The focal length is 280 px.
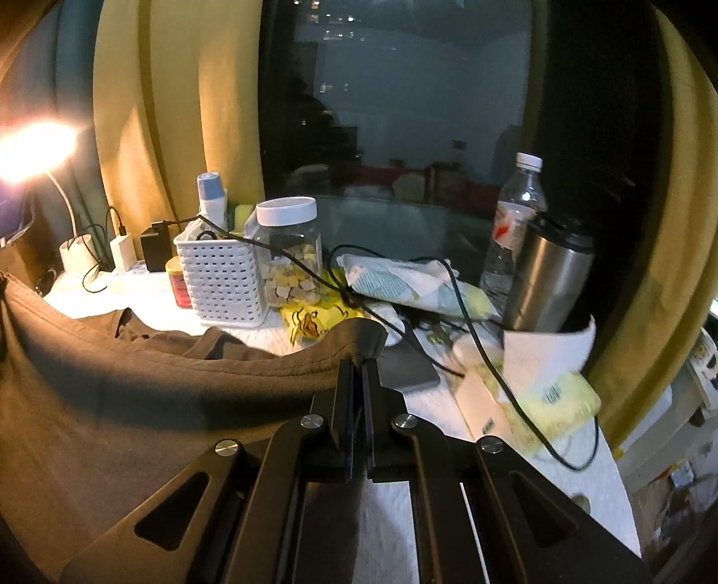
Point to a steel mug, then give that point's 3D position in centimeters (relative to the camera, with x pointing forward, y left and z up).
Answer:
(552,274), at (22.8, -20.0, 1.9)

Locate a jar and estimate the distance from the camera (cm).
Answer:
(289,281), 28.8 cm

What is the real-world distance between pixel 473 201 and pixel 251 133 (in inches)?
20.14

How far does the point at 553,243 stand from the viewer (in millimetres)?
215

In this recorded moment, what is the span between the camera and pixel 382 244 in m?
0.597

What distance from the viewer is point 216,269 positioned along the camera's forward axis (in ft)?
0.894

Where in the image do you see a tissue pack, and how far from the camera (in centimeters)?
(538, 396), 17.5 centimeters

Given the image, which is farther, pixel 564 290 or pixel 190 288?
pixel 190 288

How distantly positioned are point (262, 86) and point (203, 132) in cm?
20.8

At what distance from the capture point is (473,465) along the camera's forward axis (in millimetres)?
61

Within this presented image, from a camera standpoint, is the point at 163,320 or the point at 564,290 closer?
the point at 564,290

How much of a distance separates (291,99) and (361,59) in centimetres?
16.2

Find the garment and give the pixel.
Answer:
[134,396]

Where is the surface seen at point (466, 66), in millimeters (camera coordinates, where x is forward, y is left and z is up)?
(432, -251, 512)

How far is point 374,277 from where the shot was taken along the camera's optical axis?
26.4 cm

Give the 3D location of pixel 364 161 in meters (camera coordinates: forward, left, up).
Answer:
(0.515, -0.019, 0.266)

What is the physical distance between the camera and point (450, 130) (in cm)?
50.8

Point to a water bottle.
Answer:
(516, 220)

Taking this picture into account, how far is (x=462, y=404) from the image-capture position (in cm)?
22.1

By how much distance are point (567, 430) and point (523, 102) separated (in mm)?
740

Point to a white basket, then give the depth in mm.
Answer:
[220, 278], 279 mm

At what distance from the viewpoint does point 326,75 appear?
402 mm

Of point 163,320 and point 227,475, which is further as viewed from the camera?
point 163,320
